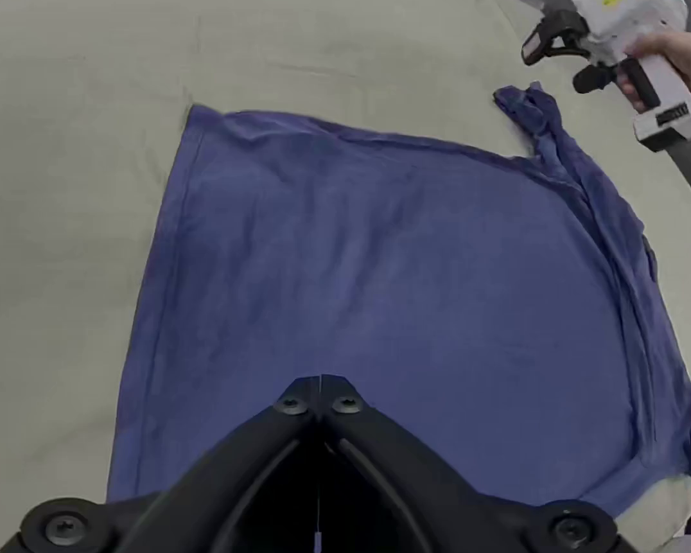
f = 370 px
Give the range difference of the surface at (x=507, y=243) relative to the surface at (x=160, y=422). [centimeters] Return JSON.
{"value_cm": 13.2}
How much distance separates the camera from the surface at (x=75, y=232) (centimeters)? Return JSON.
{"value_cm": 19.9}
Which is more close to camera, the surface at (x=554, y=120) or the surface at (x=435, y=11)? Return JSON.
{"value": "surface at (x=554, y=120)"}
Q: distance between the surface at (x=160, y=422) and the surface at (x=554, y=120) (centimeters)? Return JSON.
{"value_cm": 54.4}
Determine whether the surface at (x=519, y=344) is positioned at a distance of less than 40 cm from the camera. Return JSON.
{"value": true}
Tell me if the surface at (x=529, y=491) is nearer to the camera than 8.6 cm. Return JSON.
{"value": false}
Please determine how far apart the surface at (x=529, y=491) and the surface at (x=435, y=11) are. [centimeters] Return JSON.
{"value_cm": 75.0}
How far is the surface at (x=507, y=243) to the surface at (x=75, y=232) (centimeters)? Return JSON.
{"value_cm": 34.0}
